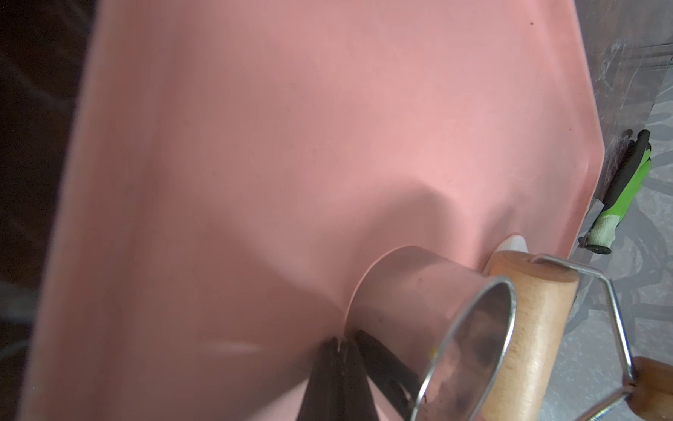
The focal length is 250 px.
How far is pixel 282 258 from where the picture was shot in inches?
2.91

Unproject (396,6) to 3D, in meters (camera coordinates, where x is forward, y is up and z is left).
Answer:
(0.074, 0.055, -0.017)

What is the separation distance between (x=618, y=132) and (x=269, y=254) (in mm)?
503

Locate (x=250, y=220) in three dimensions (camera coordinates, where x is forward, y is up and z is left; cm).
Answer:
(6.5, -0.2, 2.2)

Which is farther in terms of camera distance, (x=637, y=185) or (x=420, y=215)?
(x=637, y=185)

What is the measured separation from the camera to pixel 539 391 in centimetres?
14.8

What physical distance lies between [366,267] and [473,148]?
75mm

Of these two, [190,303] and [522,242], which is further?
[522,242]

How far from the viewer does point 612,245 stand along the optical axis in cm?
53.6

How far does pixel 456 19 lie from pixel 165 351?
129 millimetres

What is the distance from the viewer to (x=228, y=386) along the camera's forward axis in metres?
0.074

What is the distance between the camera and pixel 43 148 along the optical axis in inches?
1.70

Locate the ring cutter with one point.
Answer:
[427, 299]

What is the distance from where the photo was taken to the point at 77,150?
4.4 cm

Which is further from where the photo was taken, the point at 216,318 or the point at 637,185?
the point at 637,185

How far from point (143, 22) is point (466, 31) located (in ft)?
0.332

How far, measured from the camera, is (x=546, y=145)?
179 mm

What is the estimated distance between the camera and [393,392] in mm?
78
